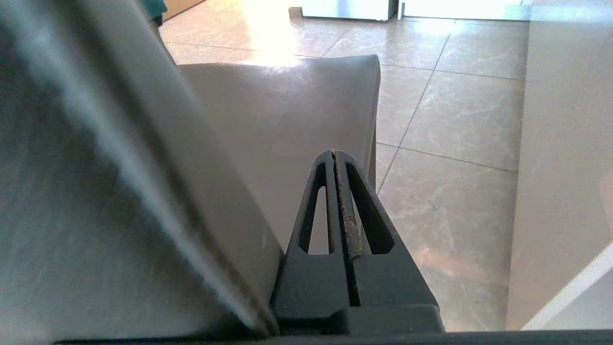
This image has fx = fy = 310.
Measured from the camera, is point 196,18 farther than the shiny tiled floor located at 454,120? Yes.
Range to the white panel located at 565,167? Depth: 490 millimetres.
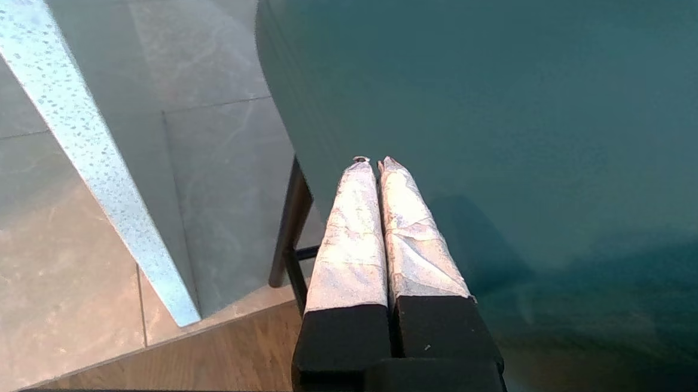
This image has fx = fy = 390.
Measured from the camera, is point 17,296 farther than point 195,70? No.
Range to the wood-plank strip located at 196,362? Depth: 678 millimetres.
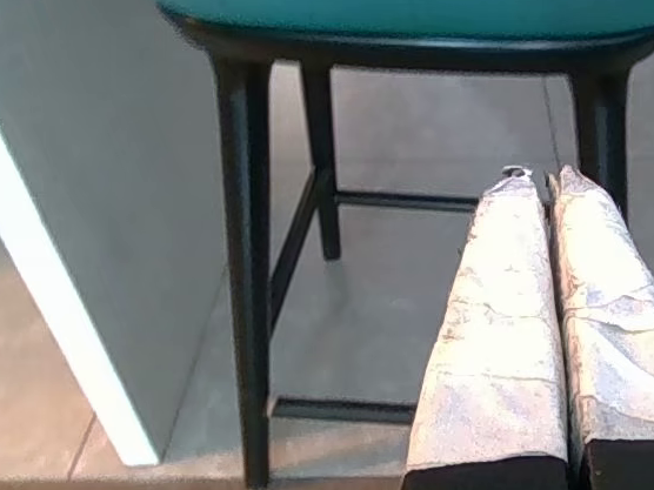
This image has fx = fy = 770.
Measured from the camera, is point 174,154 farther than point 120,0? Yes.
Range to point 447,15? Depth: 438 millimetres.
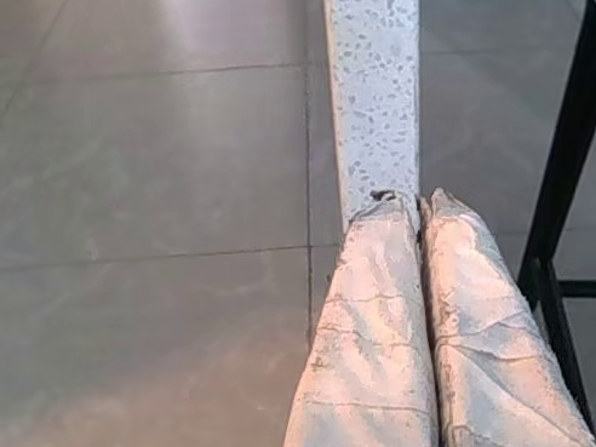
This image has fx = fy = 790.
Measured from the camera, is point 319,246 farther than point 161,82? No.
Range to point 380,51? Depth: 348 millimetres.
